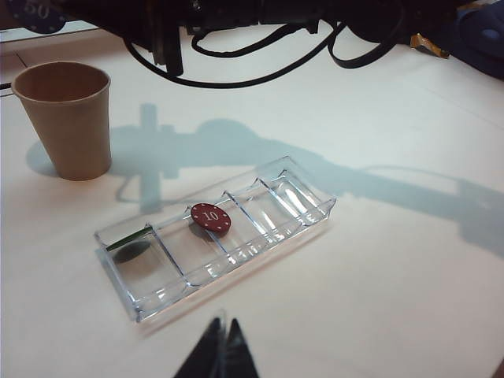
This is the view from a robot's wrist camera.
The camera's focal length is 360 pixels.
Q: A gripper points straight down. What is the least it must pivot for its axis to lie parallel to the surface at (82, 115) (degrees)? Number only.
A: 10
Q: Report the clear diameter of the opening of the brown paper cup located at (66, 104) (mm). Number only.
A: 67
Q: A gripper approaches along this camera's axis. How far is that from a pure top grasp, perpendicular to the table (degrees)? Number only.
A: 47
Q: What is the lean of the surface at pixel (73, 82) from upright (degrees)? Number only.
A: 21
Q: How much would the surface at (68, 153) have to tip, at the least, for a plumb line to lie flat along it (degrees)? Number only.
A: 8
